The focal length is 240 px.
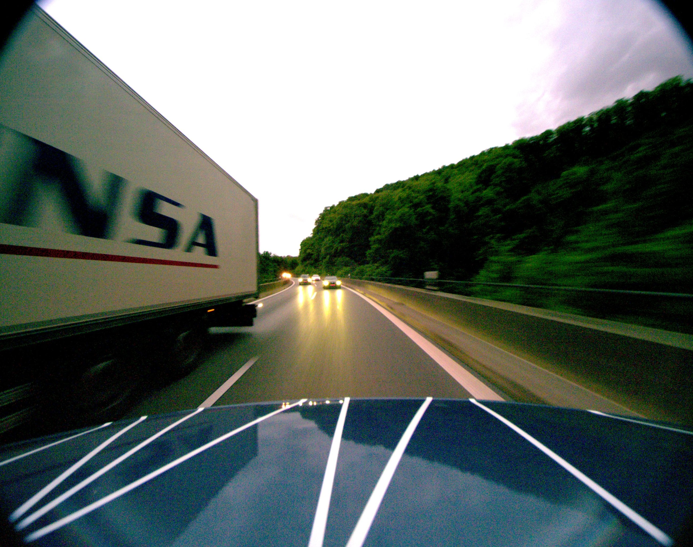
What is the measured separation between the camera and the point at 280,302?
604 inches

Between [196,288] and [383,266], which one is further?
[383,266]

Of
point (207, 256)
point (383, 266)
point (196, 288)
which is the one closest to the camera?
point (196, 288)

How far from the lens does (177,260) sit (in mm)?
3720

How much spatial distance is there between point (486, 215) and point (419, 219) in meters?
21.1

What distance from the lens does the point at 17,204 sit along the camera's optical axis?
1.91 metres

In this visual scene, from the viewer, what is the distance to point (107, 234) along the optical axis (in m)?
2.62

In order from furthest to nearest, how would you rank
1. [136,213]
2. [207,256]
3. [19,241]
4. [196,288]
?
[207,256] → [196,288] → [136,213] → [19,241]

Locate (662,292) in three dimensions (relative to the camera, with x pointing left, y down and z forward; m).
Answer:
(-11.00, 0.55, 8.51)

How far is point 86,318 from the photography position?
7.86ft

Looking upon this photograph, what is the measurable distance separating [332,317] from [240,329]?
11.5 feet

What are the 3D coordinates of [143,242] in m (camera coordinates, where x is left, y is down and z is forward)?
(2.60, -0.42, 3.10)

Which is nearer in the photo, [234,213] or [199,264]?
[199,264]

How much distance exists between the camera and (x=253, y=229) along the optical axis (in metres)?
6.79

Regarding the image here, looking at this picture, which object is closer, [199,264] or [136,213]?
[136,213]

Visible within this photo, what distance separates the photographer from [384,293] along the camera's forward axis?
1427 centimetres

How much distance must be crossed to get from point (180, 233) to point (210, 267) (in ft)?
3.09

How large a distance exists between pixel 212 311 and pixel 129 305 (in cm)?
185

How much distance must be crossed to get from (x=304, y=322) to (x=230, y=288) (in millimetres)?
3786

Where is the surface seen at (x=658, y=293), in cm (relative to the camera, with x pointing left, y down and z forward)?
(-1057, 60, 828)

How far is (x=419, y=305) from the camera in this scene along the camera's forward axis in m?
8.21

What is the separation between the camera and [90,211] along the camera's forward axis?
2.45m

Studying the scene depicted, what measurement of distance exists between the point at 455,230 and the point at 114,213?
7926 cm
